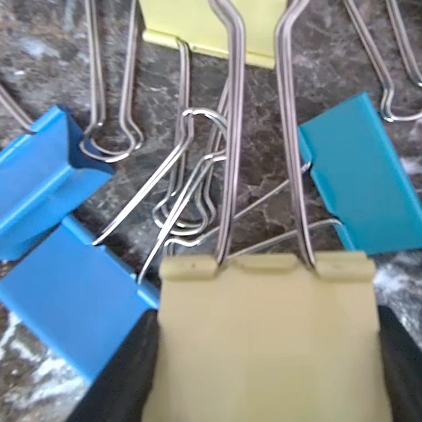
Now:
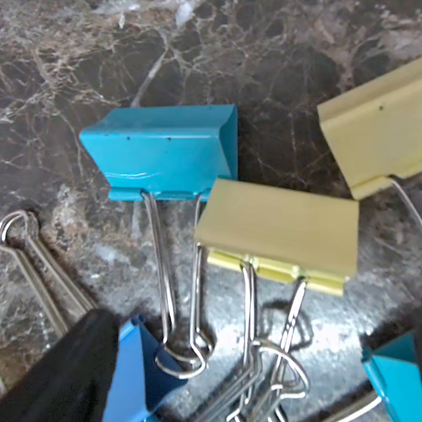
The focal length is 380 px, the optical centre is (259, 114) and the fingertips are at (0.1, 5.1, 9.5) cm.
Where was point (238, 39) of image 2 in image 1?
out of view
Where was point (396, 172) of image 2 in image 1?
out of view
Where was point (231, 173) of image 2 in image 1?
out of view
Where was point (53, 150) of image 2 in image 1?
out of view
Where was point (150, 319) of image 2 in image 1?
[77, 114]
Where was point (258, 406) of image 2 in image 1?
[186, 195]
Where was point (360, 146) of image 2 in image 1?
out of view
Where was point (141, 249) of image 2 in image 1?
[73, 42]
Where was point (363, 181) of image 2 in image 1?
out of view
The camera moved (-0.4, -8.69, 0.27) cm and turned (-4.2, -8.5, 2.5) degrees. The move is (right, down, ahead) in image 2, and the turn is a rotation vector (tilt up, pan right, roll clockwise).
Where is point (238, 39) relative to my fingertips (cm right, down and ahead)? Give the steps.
Match in image 1: out of view, so can't triangulate
Depth ~ 14.3 cm
Right of the camera ~ -0.8 cm
Down from the camera ~ -2.6 cm
Offset = (right, down, depth) - fingertips = (-0.8, -2.6, 14.3) - (0.1, 5.1, 9.5) = (-0.9, -7.7, 4.8) cm
Between the fingers? no
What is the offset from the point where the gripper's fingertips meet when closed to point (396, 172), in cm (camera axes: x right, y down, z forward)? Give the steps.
Match in image 1: out of view, so can't triangulate
Depth ~ 12.8 cm
Right of the camera ~ 4.6 cm
Down from the camera ~ 1.8 cm
Offset = (right, down, depth) - fingertips = (4.6, 1.8, 12.8) - (0.1, 5.1, 9.5) = (4.5, -3.3, 3.3) cm
Between the fingers? no
